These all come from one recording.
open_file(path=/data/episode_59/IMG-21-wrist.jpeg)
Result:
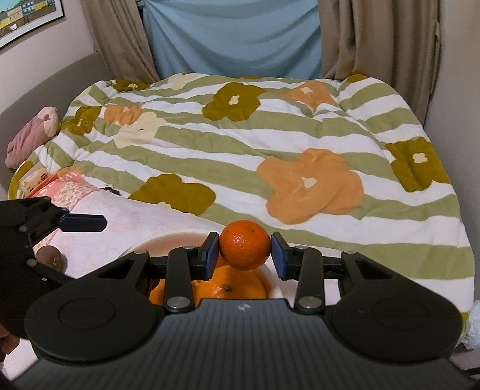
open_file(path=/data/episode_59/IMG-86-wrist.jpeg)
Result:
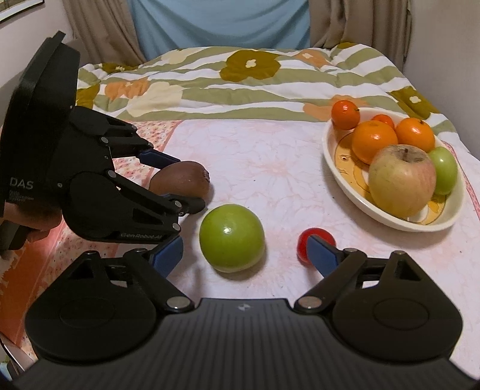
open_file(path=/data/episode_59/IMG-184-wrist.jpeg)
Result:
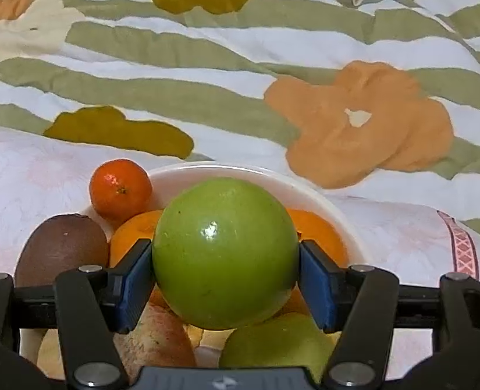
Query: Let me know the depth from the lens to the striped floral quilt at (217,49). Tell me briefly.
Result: The depth is 715 mm.
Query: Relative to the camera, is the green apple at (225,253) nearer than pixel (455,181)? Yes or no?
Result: yes
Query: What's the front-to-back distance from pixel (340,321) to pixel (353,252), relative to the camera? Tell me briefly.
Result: Depth difference is 130 mm.
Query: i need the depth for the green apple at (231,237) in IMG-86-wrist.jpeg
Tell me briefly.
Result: 156 mm from the camera.
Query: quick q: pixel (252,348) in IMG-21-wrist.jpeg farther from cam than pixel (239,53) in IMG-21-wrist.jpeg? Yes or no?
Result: no
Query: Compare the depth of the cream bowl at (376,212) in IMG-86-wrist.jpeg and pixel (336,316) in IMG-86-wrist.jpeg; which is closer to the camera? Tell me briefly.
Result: Pixel (336,316) in IMG-86-wrist.jpeg, I think.
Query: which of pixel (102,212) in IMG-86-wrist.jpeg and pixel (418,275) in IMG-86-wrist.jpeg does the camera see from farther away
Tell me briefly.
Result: Pixel (102,212) in IMG-86-wrist.jpeg is the more distant one.
